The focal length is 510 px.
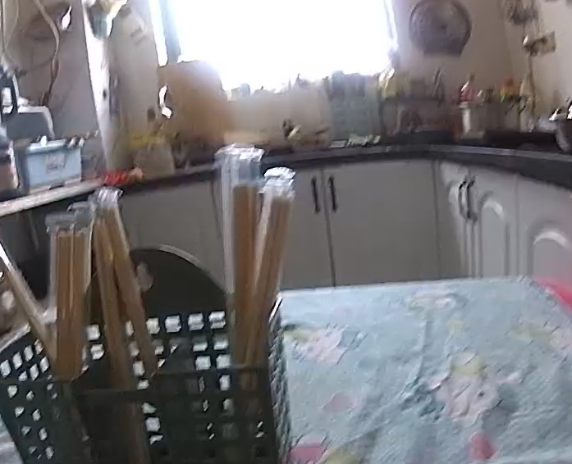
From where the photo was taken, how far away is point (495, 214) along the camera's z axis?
3.854ft

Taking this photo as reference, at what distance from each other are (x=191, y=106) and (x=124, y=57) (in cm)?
45.2

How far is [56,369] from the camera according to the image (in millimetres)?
312

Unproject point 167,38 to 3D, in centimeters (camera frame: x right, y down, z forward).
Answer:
(-57.9, -103.4, 245.9)

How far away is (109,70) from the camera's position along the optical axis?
7.626ft

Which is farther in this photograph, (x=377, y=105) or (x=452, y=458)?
(x=377, y=105)

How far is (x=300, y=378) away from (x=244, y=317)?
0.182m

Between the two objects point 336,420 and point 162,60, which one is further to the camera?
point 162,60

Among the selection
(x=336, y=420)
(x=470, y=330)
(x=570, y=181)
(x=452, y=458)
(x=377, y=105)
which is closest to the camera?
(x=452, y=458)

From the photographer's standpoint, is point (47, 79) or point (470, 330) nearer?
point (470, 330)

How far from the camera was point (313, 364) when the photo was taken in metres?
0.479

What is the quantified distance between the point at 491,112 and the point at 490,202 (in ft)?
1.938

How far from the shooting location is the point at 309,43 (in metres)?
2.396

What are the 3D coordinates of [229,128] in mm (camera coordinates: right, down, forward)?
(-260, -503, 2380)

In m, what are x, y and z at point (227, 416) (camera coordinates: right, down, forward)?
(-0.030, 0.096, 0.249)

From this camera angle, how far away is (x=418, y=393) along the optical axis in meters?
0.399

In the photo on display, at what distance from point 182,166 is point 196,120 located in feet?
0.841

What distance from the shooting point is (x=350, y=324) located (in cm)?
57.7

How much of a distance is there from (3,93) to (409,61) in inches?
67.95

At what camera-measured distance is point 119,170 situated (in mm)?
2298

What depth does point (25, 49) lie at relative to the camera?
1.973m

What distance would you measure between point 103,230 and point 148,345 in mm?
82

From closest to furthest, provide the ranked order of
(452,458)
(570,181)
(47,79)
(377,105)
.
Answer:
(452,458) < (570,181) < (47,79) < (377,105)
